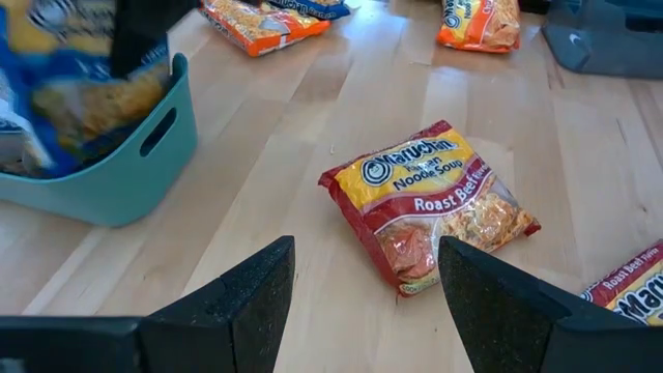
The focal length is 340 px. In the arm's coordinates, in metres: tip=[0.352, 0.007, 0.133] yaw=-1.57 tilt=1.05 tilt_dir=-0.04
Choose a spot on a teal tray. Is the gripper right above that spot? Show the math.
Teal tray: pixel (111, 193)
Where the gripper would land: (336, 359)
Gap right in the picture ≈ -0.161 m
Gap up in the picture ≈ 0.092 m
Picture right, in the arm's axes = (cos(yaw), sin(yaw)) = (cos(-1.57), sin(-1.57)) = (0.001, -1.000)
Picture up, in the arm's axes = (-sin(yaw), cos(yaw)) = (1.000, 0.001)
Move = gap right · picture right + gap up · picture up = -0.161 · (0.001, -1.000) + 0.092 · (1.000, 0.001) = (0.092, 0.161) m
Target = tip + move = (0.352, 0.007) + (0.092, 0.161) = (0.444, 0.168) m
Length of the move = √(0.092² + 0.161²) = 0.185 m
Lined up (within 0.02 m)? 0.185 ≥ 0.02, so no
